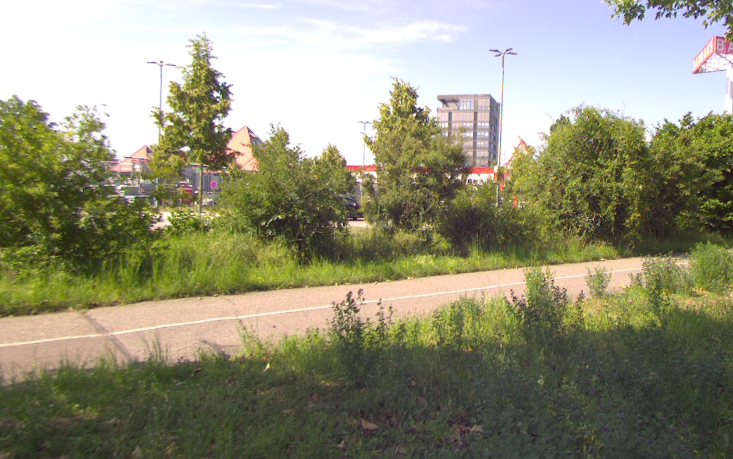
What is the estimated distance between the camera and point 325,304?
8323 mm

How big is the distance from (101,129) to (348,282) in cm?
472

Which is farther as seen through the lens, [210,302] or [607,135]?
[607,135]

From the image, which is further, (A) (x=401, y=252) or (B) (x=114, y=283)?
(A) (x=401, y=252)

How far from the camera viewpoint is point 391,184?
1373cm

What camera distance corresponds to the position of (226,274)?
31.0ft

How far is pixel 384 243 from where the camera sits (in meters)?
12.7

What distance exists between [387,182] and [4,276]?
7727 mm

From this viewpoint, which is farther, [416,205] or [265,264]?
[416,205]

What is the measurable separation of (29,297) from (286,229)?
14.8ft

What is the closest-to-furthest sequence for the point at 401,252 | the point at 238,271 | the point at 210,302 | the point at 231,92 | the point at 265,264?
1. the point at 210,302
2. the point at 238,271
3. the point at 265,264
4. the point at 401,252
5. the point at 231,92

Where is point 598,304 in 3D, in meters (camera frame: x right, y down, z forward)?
(3.19, 1.00, 7.68)

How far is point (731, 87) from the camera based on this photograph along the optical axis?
63.7 metres

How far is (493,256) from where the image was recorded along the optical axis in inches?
519

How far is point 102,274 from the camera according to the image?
9.07 m

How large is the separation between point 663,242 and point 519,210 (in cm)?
693

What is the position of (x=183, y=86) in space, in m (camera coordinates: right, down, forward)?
(-5.60, -4.27, 18.47)

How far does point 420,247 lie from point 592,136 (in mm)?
6814

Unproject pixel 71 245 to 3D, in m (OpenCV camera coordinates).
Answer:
(-4.61, 0.23, 9.72)

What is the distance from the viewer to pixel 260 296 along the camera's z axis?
9.01 metres

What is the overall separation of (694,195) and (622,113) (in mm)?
6318

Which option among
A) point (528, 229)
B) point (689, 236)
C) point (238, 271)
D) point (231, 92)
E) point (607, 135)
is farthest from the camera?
point (689, 236)

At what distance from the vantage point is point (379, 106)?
76.1ft
